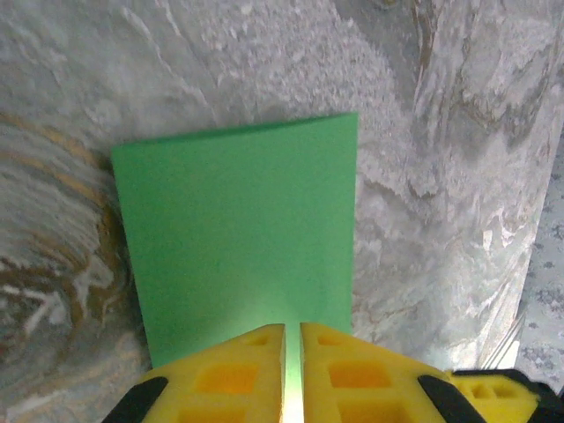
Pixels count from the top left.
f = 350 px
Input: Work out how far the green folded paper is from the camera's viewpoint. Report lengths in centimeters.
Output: Approx. 10.8 centimetres
